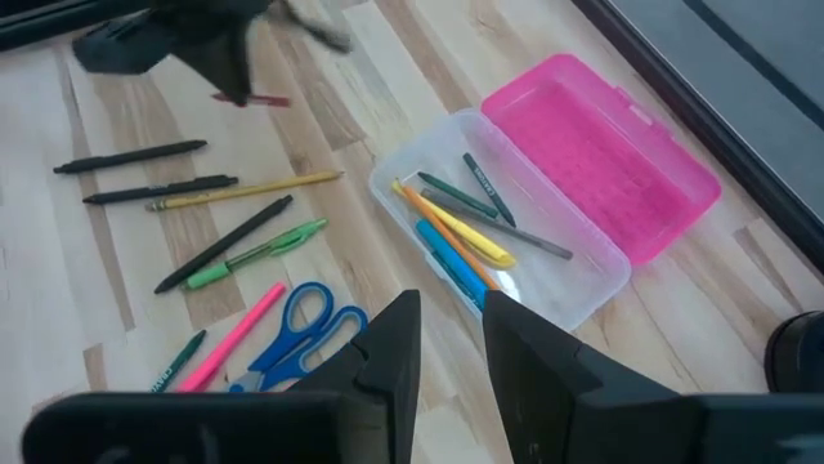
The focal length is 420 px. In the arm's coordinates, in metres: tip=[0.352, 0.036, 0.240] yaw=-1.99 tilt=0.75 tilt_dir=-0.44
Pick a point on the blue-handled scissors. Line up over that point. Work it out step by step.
Blue-handled scissors: at (278, 366)
Spot straight below the gripper: (419, 375)
Error right in the image ≈ -0.114 m
Error up in the image ≈ 0.006 m
Image right, in the arm's axes = (cos(yaw), sin(yaw)) = (cos(-1.99), sin(-1.99)) = (-0.407, -0.913)
Image up, in the arm's axes = (-sin(yaw), cos(yaw)) = (0.913, -0.407)
Move = error right * image right + error up * image up = -0.114 * (-0.407, -0.913) + 0.006 * (0.913, -0.407) = (0.052, 0.102) m
New position = tip + move = (0.352, 0.036) + (0.052, 0.102) = (0.404, 0.138) m
Length of the move = sqrt(0.052^2 + 0.102^2) = 0.114 m
Lined up before moving (within 0.02 m)? 0.114 >= 0.02, so no
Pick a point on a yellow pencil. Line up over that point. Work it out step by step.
Yellow pencil: at (178, 201)
Spot straight below the gripper: (419, 375)
Error right in the image ≈ -0.230 m
Error up in the image ≈ 0.156 m
Image right, in the arm's axes = (cos(yaw), sin(yaw)) = (cos(-1.99), sin(-1.99)) = (-0.407, -0.913)
Image up, in the arm's axes = (-sin(yaw), cos(yaw)) = (0.913, -0.407)
Move = error right * image right + error up * image up = -0.230 * (-0.407, -0.913) + 0.156 * (0.913, -0.407) = (0.236, 0.146) m
New position = tip + move = (0.352, 0.036) + (0.236, 0.146) = (0.588, 0.182) m
Length of the move = sqrt(0.236^2 + 0.146^2) = 0.278 m
Lined up before moving (within 0.02 m)? 0.278 >= 0.02, so no
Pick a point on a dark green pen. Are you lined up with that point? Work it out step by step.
Dark green pen: at (193, 346)
Spot straight below the gripper: (419, 375)
Error right in the image ≈ -0.188 m
Error up in the image ≈ 0.021 m
Image right, in the arm's axes = (cos(yaw), sin(yaw)) = (cos(-1.99), sin(-1.99)) = (-0.407, -0.913)
Image up, in the arm's axes = (-sin(yaw), cos(yaw)) = (0.913, -0.407)
Move = error right * image right + error up * image up = -0.188 * (-0.407, -0.913) + 0.021 * (0.913, -0.407) = (0.096, 0.163) m
New position = tip + move = (0.352, 0.036) + (0.096, 0.163) = (0.448, 0.199) m
Length of the move = sqrt(0.096^2 + 0.163^2) = 0.189 m
Lined up (within 0.02 m)? 0.189 >= 0.02, so no
